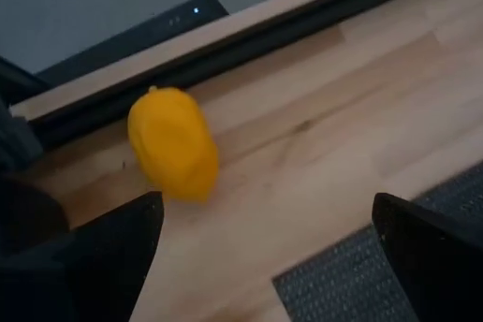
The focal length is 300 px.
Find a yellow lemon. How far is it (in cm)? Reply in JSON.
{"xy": [173, 155], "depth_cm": 18.5}
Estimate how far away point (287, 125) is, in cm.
23.8
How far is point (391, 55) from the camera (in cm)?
25.3
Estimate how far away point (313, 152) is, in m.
0.240
